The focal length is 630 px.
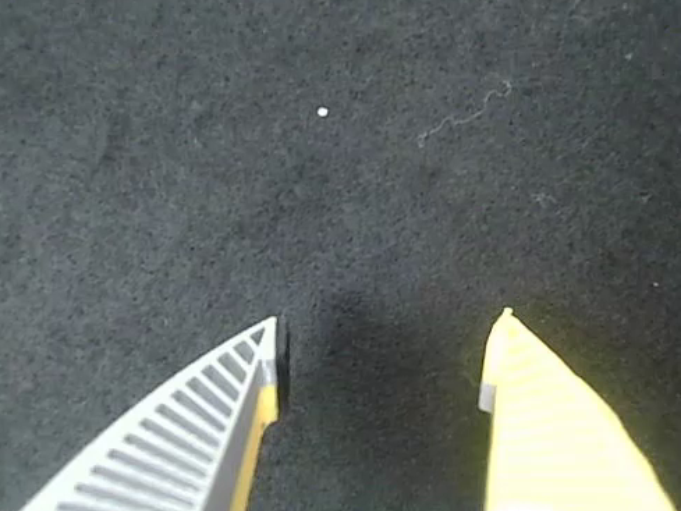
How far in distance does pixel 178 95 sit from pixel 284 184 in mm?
30

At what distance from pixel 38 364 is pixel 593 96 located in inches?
5.21

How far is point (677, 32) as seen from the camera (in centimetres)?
13.0

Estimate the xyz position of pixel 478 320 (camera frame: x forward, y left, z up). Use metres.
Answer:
(0.135, -0.029, -0.014)

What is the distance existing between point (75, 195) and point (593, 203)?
111 mm

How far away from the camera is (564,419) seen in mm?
96

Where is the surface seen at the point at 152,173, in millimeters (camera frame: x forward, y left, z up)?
(135, 41, 18)

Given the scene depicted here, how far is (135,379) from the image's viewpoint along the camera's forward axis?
13.8 cm

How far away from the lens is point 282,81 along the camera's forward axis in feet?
0.44

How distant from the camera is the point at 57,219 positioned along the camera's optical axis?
0.14 meters

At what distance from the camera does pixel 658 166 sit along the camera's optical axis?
0.13 m

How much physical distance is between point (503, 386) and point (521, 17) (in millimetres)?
76

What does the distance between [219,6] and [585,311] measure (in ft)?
0.33

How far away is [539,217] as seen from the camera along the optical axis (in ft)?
0.44

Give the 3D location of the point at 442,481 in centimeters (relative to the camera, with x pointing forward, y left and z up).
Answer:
(13.7, -2.2, -4.8)

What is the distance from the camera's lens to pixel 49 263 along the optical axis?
138 mm

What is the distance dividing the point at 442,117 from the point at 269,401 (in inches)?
2.67

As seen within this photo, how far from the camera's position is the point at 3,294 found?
13.8 cm
